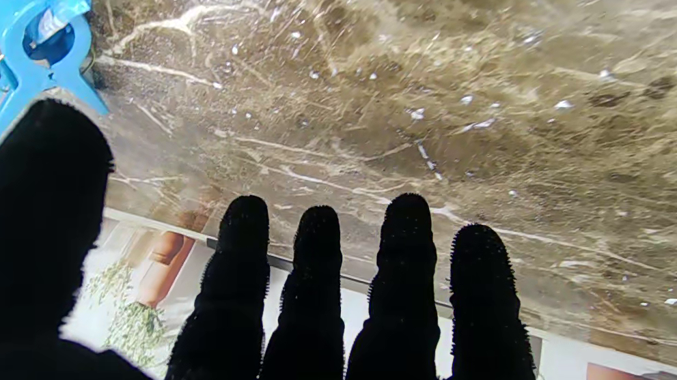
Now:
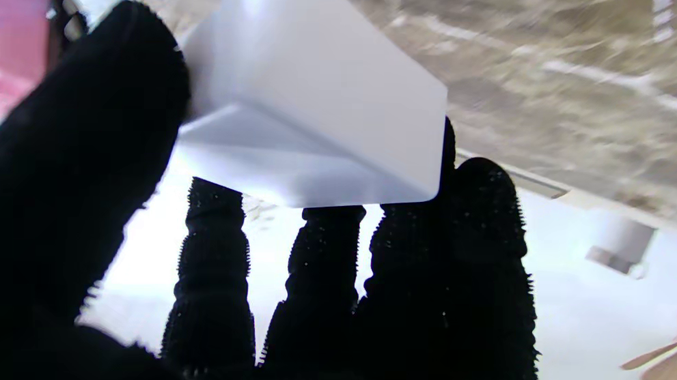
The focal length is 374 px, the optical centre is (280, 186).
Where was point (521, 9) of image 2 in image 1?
[342, 161]
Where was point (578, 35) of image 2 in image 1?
[388, 179]
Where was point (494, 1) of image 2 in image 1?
[321, 156]
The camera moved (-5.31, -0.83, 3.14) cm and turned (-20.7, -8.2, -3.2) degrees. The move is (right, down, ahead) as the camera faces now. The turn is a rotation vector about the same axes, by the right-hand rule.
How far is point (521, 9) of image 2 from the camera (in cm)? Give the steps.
In image 1: (342, 161)
Lens distortion: small
Without the rotation = (342, 161) rotated by (20.7, 8.2, 3.2) degrees = (414, 17)
Shift in x = 414 - 521 = -107 px
Pixels from centre = 414 - 280 = 134 px
Depth = (focal length · move right - pixels from centre · move ahead) / shift = (374 · (-5.31) - 134 · 3.14) / (-107) = (-1985.94 - 420.76) / (-107) = -2406.7 / (-107) = 22.5 cm
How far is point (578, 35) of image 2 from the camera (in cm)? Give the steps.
In image 1: (388, 179)
Lens distortion: small
Without the rotation = (388, 179) rotated by (20.7, 8.2, 3.2) degrees = (465, 41)
Shift in x = 465 - 578 = -113 px
Pixels from centre = 465 - 280 = 185 px
Depth = (focal length · move right - pixels from centre · move ahead) / shift = (374 · (-5.31) - 185 · 3.14) / (-113) = (-1985.94 - 580.9) / (-113) = -2566.84 / (-113) = 22.7 cm
